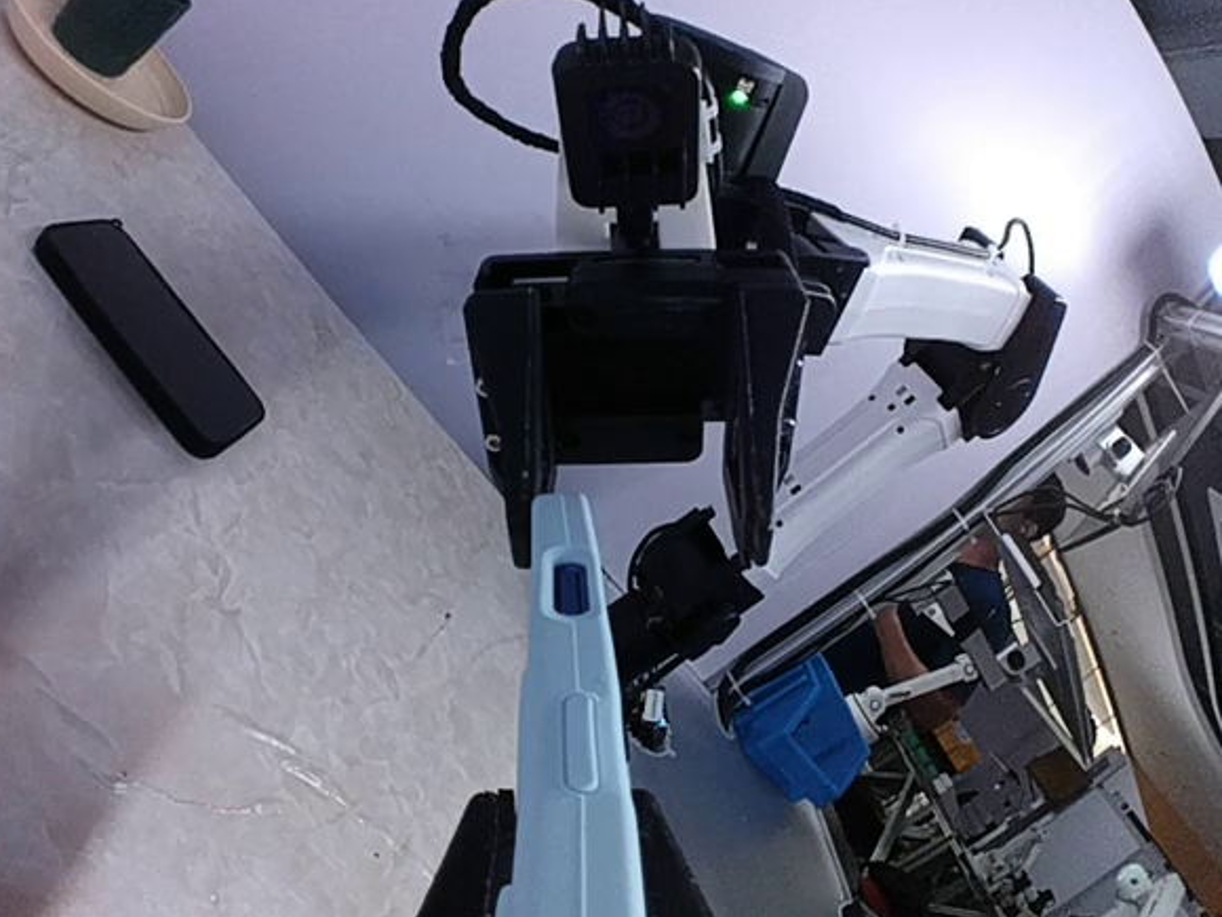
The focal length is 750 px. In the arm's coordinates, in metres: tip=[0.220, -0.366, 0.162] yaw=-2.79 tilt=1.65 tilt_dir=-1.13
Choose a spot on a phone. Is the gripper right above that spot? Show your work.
Phone: pixel (119, 294)
Spot straight below the gripper: below the picture
Offset right in the picture ≈ -0.179 m
Offset up in the picture ≈ 0.266 m
Picture right, in the arm's axes = (cos(yaw), sin(yaw)) = (cos(-2.79), sin(-2.79)) = (-0.939, -0.344)
Picture up, in the arm's axes = (-sin(yaw), cos(yaw)) = (0.344, -0.939)
Move = offset right · picture right + offset up · picture up = -0.179 · (-0.939, -0.344) + 0.266 · (0.344, -0.939) = (0.260, -0.188) m
New position = tip + move = (0.220, -0.366) + (0.260, -0.188) = (0.480, -0.554) m
Length of the move = √(0.260² + (-0.188)²) = 0.321 m
Lined up (within 0.02 m)? 0.321 ≥ 0.02, so no
